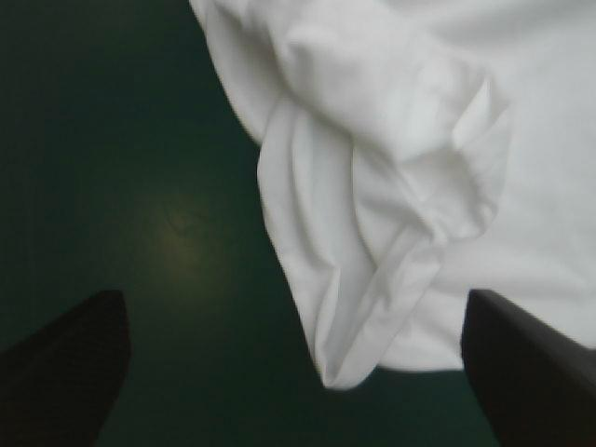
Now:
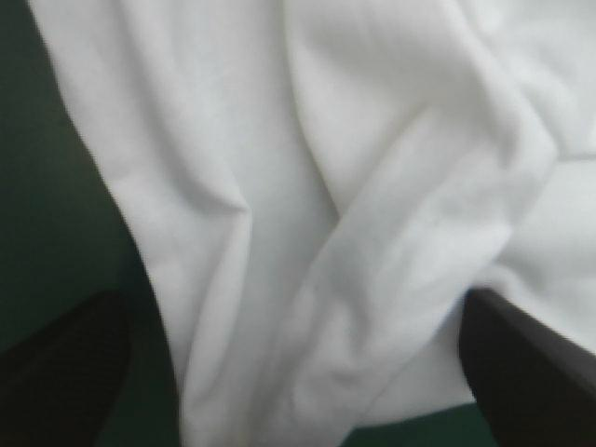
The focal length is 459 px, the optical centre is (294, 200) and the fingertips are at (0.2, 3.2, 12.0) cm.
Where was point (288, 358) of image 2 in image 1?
[360, 320]
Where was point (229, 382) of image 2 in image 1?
[335, 341]
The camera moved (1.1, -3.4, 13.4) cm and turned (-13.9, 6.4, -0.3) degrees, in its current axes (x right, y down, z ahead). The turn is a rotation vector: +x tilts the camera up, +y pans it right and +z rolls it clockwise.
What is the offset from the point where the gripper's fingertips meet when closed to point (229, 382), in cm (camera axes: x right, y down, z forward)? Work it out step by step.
In image 1: (335, 341)
Lens distortion: small
With the camera's turn undone = (335, 341) rotated by (13.9, -6.4, 0.3) degrees = (282, 225)
Disparity in y = 225 - 382 = -157 px
Pixels from centre = 225 - 200 = 25 px
Depth = (focal length * move down - pixels from centre * move ahead) / disparity = (459 * (-3.4) - 25 * 13.4) / (-157) = (-1560.6 - 335) / (-157) = -1895.6 / (-157) = 12.1 cm
Right of the camera = (x - centre x) * depth / focal length = (229 - 294) * 12.1 / 459 = -1.7 cm
Down from the camera = (y - centre y) * depth / focal length = (382 - 200) * 12.1 / 459 = 4.8 cm
Offset = (right, down, depth) - fingertips = (-1.7, 4.8, 12.1) - (0.2, 3.2, 12.0) = (-1.9, 1.6, 0.1) cm
Between the fingers? maybe
